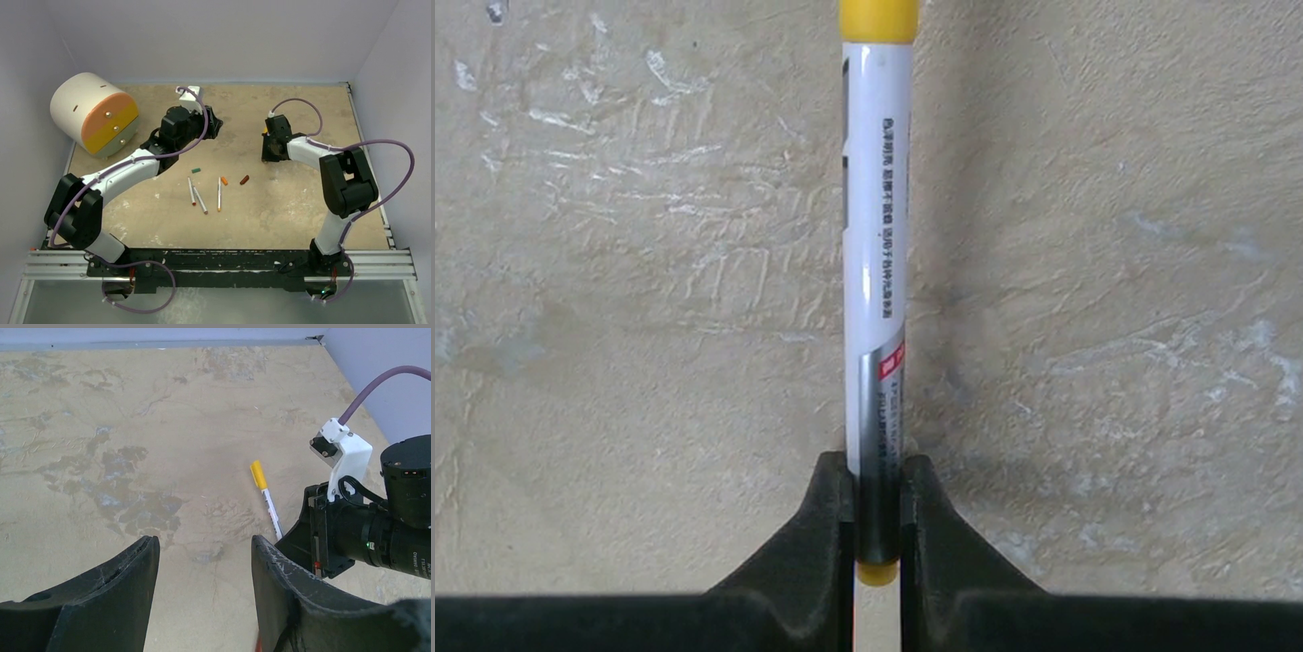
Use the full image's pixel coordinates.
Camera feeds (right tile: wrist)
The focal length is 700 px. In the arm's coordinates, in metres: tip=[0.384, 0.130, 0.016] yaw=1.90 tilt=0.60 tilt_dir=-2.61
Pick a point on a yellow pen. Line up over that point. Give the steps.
Yellow pen: at (874, 241)
Where the gripper would land: (882, 463)
Error right in the image: about 0.004 m
Error up in the image: about 0.051 m
Image right, in the arm's axes = (cos(yaw), sin(yaw)) = (cos(1.90), sin(1.90)) = (-0.323, 0.946)
Image up, in the arm's axes = (-sin(yaw), cos(yaw)) = (-0.946, -0.323)
Move = error right * image right + error up * image up = 0.004 * (-0.323, 0.946) + 0.051 * (-0.946, -0.323) = (-0.050, -0.013) m
New position = tip + move = (0.384, 0.130) + (-0.050, -0.013) = (0.334, 0.117) m
Distance to move = sqrt((-0.050)^2 + (-0.013)^2) = 0.052 m
Already lined up (within 0.02 m)? 0.052 >= 0.02, so no
